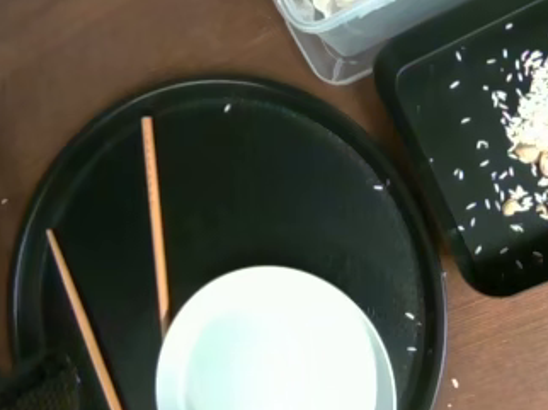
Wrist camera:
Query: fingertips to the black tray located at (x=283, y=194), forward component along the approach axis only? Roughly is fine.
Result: 0.31 m.
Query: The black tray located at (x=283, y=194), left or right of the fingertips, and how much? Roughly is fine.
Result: 0.04 m to the left.
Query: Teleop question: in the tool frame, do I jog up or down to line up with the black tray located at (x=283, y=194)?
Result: Down.
